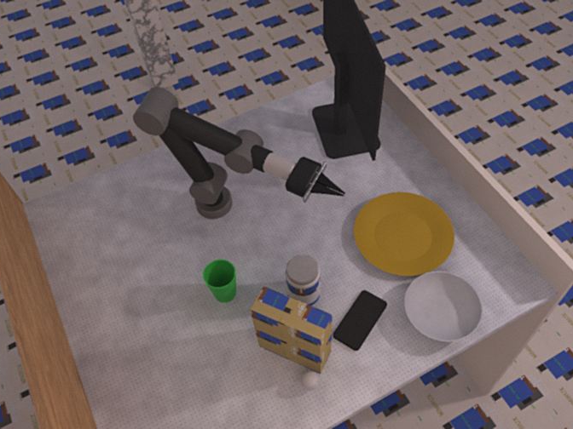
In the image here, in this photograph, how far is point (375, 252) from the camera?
1493 millimetres

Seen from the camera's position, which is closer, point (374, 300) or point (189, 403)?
point (189, 403)

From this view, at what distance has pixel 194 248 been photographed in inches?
60.73

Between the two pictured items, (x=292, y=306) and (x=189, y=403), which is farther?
(x=189, y=403)

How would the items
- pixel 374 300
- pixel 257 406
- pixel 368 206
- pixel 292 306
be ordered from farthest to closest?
pixel 368 206 → pixel 374 300 → pixel 257 406 → pixel 292 306

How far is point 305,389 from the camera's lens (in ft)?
4.293

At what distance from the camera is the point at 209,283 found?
1.413m

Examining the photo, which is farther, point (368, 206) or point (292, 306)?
point (368, 206)

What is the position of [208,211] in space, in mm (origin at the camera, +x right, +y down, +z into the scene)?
(-213, -8, 1566)

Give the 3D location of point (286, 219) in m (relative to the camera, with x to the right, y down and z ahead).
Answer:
(0.001, 0.013, 1.580)

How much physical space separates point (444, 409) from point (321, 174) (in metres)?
1.140

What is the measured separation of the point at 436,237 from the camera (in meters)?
1.509

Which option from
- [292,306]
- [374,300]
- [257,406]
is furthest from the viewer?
[374,300]

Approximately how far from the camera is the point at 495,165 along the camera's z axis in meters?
2.671

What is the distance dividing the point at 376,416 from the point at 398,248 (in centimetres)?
84.5

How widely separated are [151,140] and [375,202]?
163.3 centimetres

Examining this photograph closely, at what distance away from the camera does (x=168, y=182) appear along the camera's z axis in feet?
5.499

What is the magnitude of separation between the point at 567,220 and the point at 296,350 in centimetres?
172.9

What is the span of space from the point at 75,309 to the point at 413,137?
3.507 ft

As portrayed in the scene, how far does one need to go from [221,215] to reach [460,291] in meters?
0.665

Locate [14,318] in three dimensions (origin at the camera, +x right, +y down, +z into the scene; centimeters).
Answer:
(-52.2, 20.0, 110.8)

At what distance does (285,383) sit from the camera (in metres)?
1.319

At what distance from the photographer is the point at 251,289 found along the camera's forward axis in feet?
4.795
